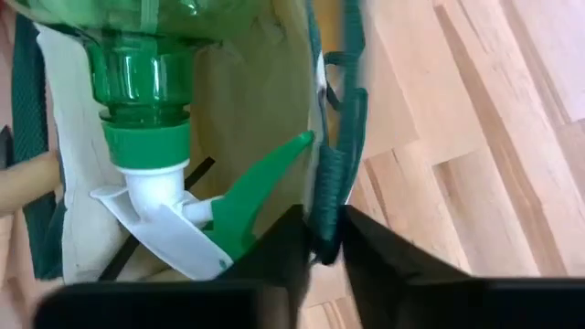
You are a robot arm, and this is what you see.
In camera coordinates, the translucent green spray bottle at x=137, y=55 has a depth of 89 mm.
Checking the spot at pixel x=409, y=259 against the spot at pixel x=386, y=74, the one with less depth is the spot at pixel x=409, y=259.
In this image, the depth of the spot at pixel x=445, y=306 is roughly 44 mm.
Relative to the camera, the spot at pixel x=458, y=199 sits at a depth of 224 mm.
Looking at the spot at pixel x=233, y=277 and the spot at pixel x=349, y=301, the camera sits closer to the spot at pixel x=233, y=277.
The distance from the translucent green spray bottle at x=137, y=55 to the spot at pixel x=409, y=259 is 94 mm.
